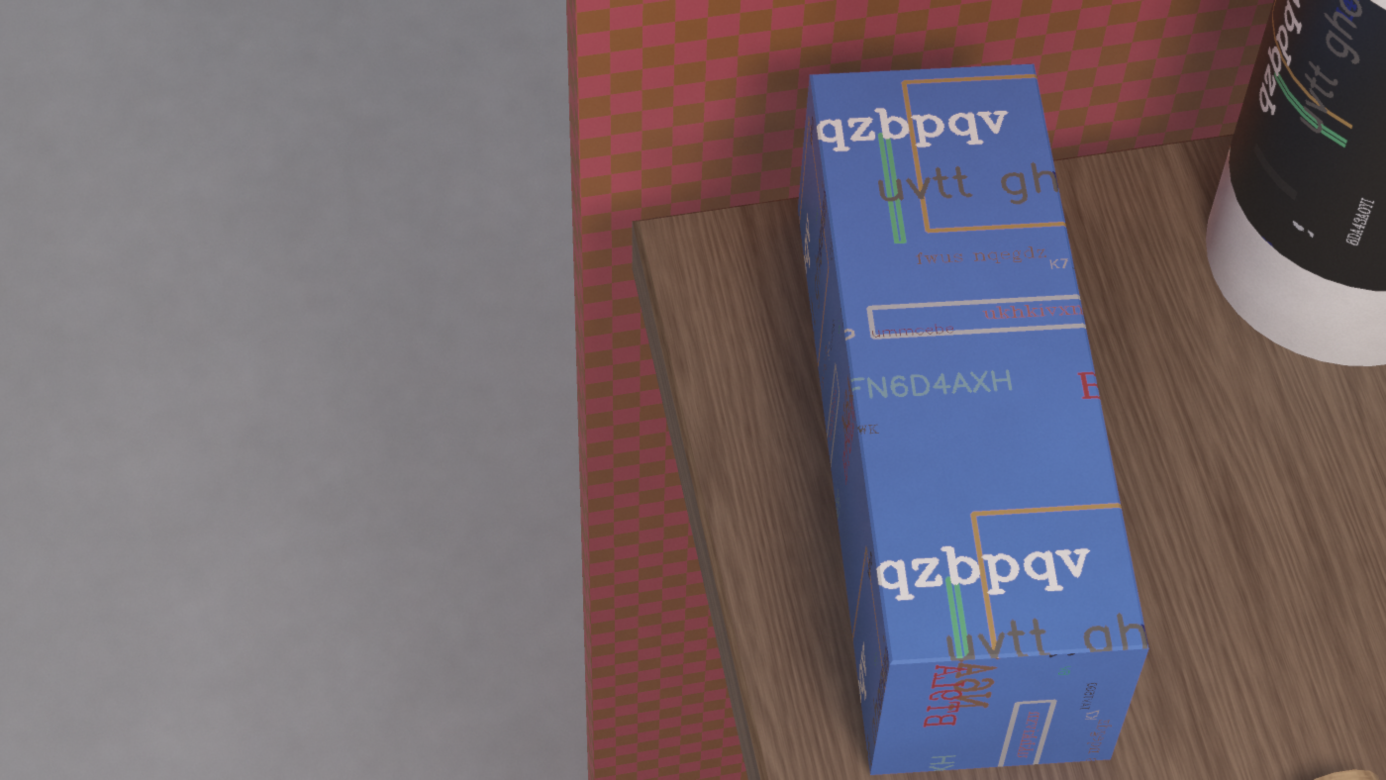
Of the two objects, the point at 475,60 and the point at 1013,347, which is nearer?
the point at 1013,347

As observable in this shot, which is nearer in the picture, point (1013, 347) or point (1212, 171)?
point (1013, 347)

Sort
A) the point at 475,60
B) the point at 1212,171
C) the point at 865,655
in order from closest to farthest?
the point at 865,655 < the point at 1212,171 < the point at 475,60

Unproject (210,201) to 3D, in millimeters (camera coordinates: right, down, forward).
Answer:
(-339, -133, 1879)

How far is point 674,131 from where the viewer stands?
90.2cm

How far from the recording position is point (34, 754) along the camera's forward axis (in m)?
1.642

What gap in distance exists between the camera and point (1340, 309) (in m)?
0.814

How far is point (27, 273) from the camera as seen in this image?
1.842m

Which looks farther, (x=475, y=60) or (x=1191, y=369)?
(x=475, y=60)

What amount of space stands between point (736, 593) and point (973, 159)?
5.76 inches

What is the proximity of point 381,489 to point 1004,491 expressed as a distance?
1.064 metres

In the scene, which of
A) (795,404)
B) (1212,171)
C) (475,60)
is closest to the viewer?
(795,404)

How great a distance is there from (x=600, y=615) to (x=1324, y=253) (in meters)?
0.463

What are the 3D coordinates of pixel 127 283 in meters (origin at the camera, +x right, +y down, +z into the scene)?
(-0.389, -0.073, 1.839)

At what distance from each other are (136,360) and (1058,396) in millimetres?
1161

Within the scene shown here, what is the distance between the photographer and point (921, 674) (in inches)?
27.78

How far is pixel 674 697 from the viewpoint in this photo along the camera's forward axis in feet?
4.120

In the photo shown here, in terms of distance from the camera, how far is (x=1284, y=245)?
2.647ft

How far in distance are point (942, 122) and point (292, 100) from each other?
119.6 cm

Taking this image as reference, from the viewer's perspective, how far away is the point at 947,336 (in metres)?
0.757

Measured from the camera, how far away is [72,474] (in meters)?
1.754

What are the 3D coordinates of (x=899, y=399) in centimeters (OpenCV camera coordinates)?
(5.8, 0.3, 74.4)

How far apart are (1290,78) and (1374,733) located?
189mm
